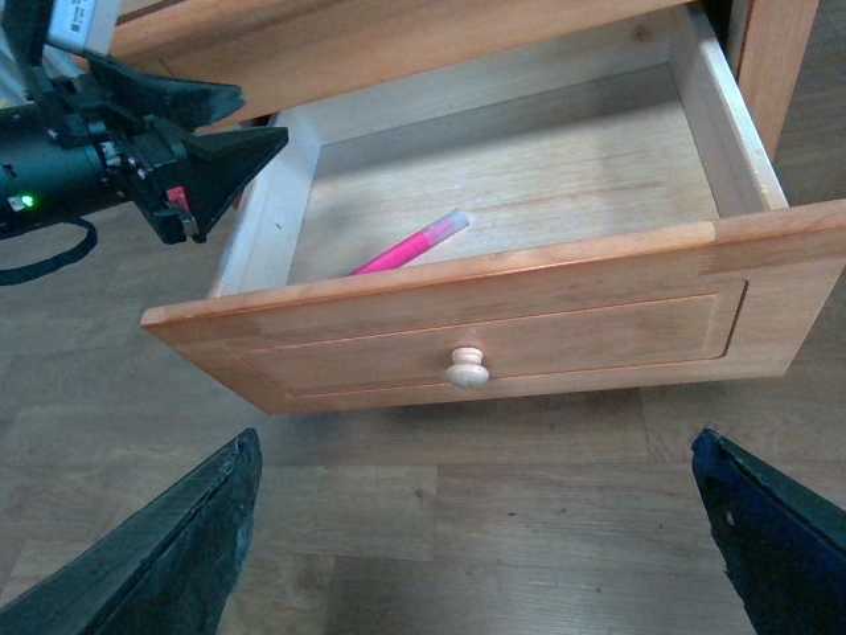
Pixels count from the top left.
**Question:** do i go right to grab the round knob at (467, 369)?
a. No
b. Yes
**Answer:** b. Yes

**Question:** In this wrist-cam shot, is the pink marker at (410, 246) on the left or the right side of the fingers?
a. left
b. right
**Answer:** a. left

**Question:** What is the distance between the camera and the round knob at (467, 369)?
a. 6 in
b. 12 in
**Answer:** b. 12 in

**Question:** Which way should I jog the tool to line it up with the drawer at (594, 332), left or right?
a. right
b. left
**Answer:** a. right

**Question:** How far should I advance the hand so its fingertips are level with the drawer at (594, 332)?
a. 7 in
b. 13 in
**Answer:** a. 7 in

**Question:** How much further along its pointing direction must the tool tip go to reach the level of the pink marker at (410, 246)?
a. 3 in
b. 12 in
c. 6 in
**Answer:** b. 12 in

